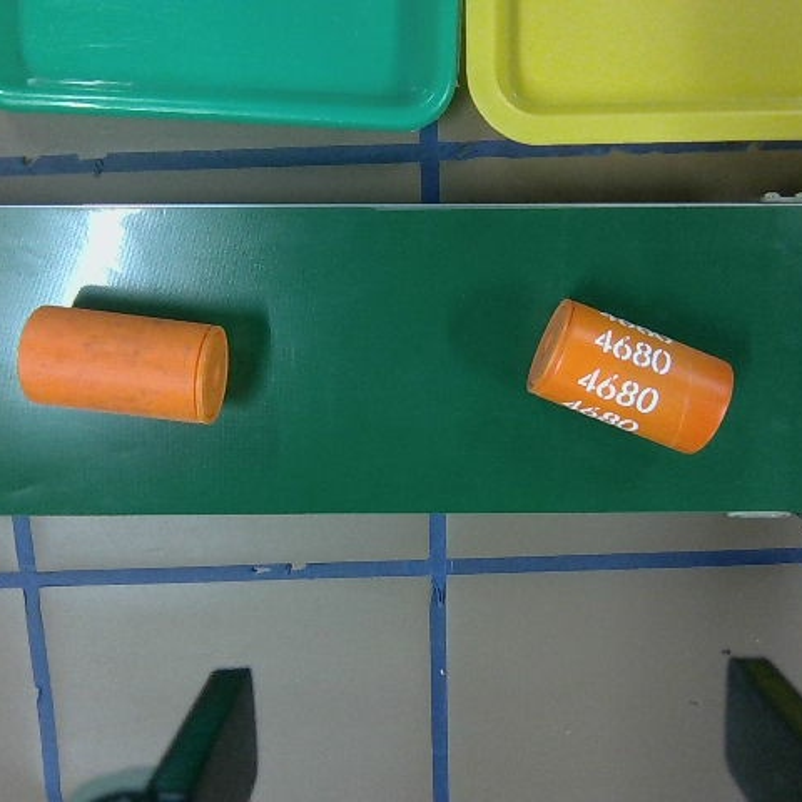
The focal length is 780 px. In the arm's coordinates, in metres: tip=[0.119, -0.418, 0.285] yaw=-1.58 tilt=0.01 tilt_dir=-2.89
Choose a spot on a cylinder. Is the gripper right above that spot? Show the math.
Cylinder: at (600, 366)
Going straight down, the gripper lands at: (452, 464)
Gap right in the picture ≈ 0.065 m
Gap up in the picture ≈ 0.050 m
Picture right, in the arm's axes = (cos(yaw), sin(yaw)) = (cos(-1.58), sin(-1.58)) = (-0.009, -1.000)
Picture up, in the arm's axes = (-sin(yaw), cos(yaw)) = (1.000, -0.009)
Move = gap right · picture right + gap up · picture up = 0.065 · (-0.009, -1.000) + 0.050 · (1.000, -0.009) = (0.049, -0.065) m
Goal = tip + move = (0.119, -0.418) + (0.049, -0.065) = (0.168, -0.483) m
Distance to move = √(0.049² + (-0.065)²) = 0.081 m
Lined up (within 0.02 m)? 0.081 ≥ 0.02, so no
